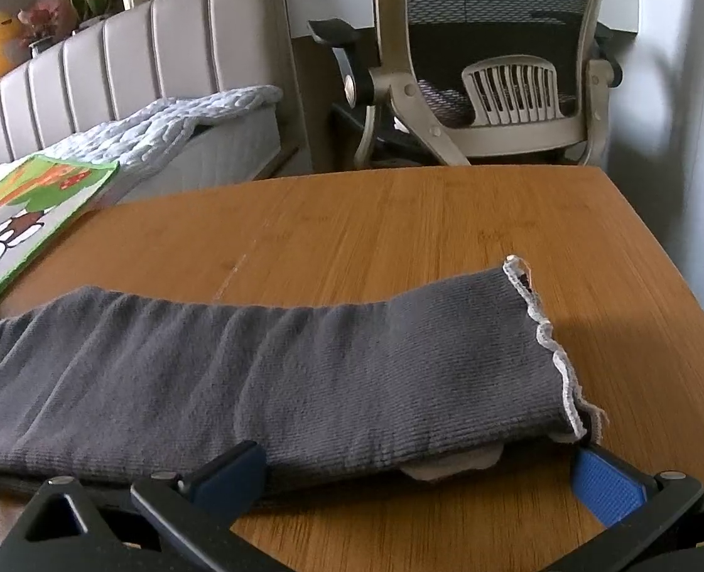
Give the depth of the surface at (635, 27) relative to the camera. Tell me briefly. Maybe 948 millimeters.
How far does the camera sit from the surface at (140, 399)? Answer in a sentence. I'd estimate 189 millimeters.
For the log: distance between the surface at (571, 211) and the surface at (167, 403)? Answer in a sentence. I get 275 millimeters.
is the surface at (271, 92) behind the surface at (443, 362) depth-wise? yes
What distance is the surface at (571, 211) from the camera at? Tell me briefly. Roughly 296 millimeters.
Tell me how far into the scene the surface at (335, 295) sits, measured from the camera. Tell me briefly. Approximately 251 millimeters.
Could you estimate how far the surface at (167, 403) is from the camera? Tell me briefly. Around 186 millimeters.
